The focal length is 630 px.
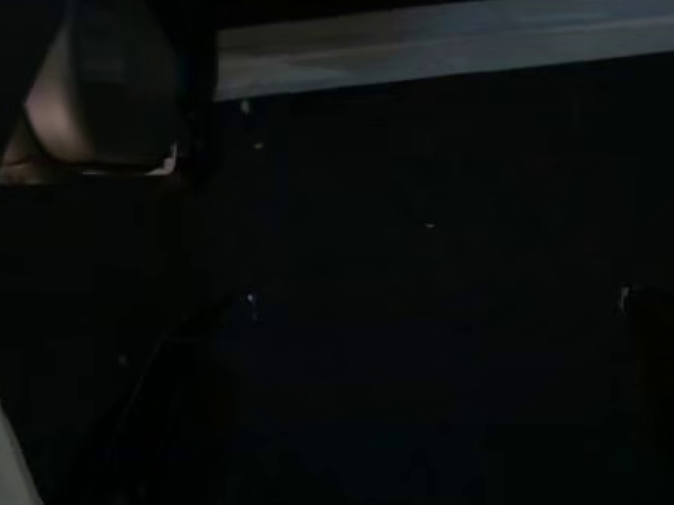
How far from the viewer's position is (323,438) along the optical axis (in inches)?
17.07

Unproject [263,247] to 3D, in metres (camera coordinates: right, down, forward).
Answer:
(-0.045, -0.004, 0.397)

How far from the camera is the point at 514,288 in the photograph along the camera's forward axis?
426mm

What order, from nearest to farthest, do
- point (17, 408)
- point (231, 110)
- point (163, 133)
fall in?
point (163, 133), point (231, 110), point (17, 408)

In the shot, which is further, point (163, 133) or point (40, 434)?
point (40, 434)

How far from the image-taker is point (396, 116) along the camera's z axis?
38.9 cm

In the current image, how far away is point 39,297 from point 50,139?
0.252 meters

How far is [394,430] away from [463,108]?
0.713ft

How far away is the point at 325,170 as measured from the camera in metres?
0.396

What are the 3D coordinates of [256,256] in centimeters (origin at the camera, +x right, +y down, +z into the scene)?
(-4.8, 0.2, 38.4)

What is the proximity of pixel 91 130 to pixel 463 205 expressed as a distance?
0.876 ft

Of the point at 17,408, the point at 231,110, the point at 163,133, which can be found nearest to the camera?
the point at 163,133

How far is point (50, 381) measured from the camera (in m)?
0.437

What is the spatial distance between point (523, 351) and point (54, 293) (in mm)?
310

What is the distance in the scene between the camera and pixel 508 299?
42.8 cm

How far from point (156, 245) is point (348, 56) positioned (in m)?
0.167

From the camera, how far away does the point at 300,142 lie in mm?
392

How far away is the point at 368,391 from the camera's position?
1.367 feet

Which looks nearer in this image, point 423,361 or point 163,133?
point 163,133

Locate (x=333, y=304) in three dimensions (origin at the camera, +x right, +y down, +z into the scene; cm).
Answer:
(-0.2, 3.4, 42.1)

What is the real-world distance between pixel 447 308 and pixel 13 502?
32.5cm

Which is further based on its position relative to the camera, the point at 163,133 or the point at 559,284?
the point at 559,284

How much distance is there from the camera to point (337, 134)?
0.391 m
